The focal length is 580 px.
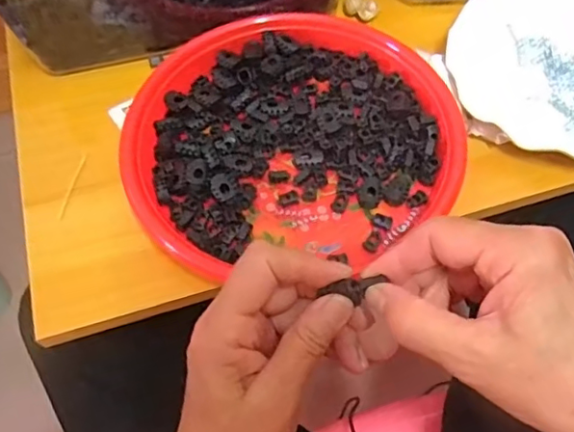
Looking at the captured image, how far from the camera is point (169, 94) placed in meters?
0.453

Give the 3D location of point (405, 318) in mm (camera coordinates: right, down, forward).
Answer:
(51, 44, 242)

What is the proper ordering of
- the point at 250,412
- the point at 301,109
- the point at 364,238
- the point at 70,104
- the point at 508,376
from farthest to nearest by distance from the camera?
the point at 70,104 → the point at 301,109 → the point at 364,238 → the point at 250,412 → the point at 508,376

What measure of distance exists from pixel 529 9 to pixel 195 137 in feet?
1.005

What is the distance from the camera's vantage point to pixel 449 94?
0.433 metres

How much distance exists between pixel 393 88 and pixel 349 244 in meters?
0.141

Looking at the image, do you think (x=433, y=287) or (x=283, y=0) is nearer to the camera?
(x=433, y=287)

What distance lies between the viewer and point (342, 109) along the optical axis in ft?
1.467

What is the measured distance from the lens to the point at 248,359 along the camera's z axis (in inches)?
10.12

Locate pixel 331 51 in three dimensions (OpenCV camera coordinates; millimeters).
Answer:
(38, -137, 489)

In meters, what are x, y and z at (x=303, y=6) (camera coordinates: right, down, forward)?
(0.014, -0.172, 0.483)

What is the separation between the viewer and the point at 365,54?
0.475 m

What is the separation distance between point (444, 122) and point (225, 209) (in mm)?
173

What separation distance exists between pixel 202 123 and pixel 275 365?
244 millimetres

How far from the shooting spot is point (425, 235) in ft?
0.832

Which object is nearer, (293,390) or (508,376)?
(508,376)

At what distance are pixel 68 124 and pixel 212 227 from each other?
0.195 m

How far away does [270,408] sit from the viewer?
24.7cm

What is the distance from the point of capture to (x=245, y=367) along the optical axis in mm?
255

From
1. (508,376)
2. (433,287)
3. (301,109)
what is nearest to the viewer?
(508,376)

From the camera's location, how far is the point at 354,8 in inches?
20.31

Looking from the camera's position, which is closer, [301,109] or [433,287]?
[433,287]

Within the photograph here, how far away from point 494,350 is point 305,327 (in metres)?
0.086
